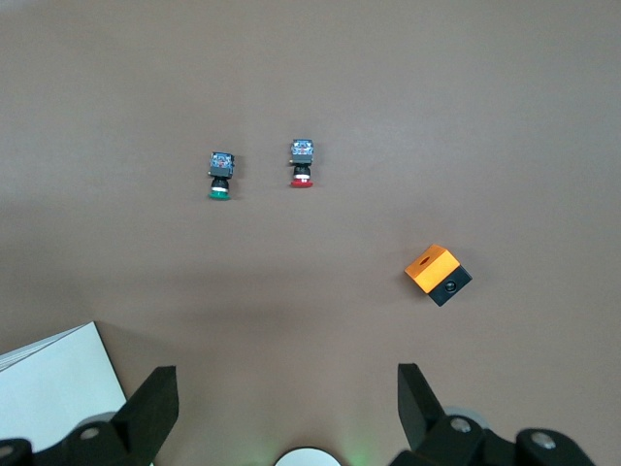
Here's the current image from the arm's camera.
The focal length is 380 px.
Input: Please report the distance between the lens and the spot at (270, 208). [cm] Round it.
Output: 68
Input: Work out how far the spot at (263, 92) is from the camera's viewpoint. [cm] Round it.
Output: 65
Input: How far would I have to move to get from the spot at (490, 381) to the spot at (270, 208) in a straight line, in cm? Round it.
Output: 52
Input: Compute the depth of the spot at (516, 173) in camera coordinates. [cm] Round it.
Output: 66
